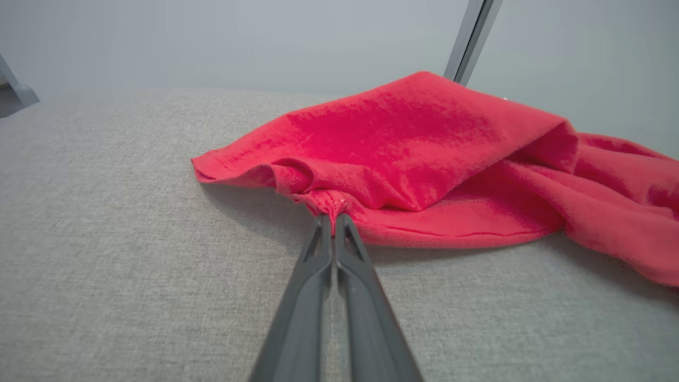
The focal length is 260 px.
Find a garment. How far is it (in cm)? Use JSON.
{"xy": [456, 168], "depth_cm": 14.1}
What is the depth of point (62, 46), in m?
0.48
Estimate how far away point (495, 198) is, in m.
0.16
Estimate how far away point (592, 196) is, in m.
0.15
